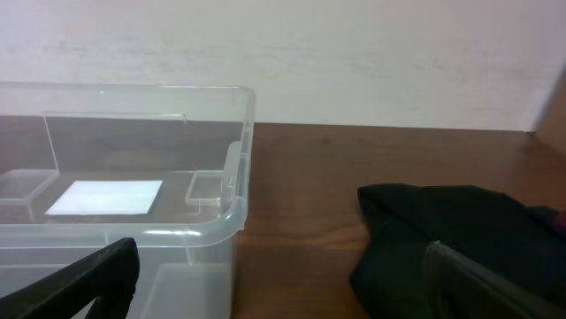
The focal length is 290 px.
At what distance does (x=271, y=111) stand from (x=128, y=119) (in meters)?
0.295

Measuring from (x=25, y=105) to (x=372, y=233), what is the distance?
1.517ft

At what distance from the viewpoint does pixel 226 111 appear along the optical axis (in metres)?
0.407

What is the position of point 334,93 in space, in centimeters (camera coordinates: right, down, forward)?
(11.3, -13.4, 59.5)

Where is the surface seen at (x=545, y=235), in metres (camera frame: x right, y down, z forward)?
(0.269, 0.078, 0.289)

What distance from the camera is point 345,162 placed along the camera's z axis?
1.614ft

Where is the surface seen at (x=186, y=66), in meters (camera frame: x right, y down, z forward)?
(-0.185, -0.181, 0.562)

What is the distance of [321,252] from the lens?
0.319m

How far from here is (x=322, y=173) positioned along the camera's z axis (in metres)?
0.461

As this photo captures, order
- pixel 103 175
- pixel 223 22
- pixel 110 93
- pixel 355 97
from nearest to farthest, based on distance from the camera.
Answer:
pixel 110 93 < pixel 103 175 < pixel 223 22 < pixel 355 97

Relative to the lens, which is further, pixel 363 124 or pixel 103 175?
pixel 363 124

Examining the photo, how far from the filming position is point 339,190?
0.422 m

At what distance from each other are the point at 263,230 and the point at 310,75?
1.153 ft

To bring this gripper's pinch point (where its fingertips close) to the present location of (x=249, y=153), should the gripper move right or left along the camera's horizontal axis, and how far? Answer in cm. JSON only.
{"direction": "left", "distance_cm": 2.5}

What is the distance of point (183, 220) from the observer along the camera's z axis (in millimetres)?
344

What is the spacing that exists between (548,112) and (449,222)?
20.25 inches

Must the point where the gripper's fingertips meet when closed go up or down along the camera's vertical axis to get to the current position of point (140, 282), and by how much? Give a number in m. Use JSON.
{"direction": "down", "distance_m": 0.061}

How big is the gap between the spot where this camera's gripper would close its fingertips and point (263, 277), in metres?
0.213

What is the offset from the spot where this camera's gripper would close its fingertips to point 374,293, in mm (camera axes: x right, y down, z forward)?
(84, 86, 160)

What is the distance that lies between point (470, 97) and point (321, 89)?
12.49 inches

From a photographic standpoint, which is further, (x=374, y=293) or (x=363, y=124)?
(x=363, y=124)

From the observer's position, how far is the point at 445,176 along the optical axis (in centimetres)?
46.4

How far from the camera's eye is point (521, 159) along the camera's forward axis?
0.529 m

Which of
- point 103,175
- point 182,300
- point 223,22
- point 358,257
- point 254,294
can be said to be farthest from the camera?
point 223,22

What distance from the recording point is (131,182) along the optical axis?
401 mm

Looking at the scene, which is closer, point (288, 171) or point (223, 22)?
point (288, 171)

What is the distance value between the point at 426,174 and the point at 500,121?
0.313 m
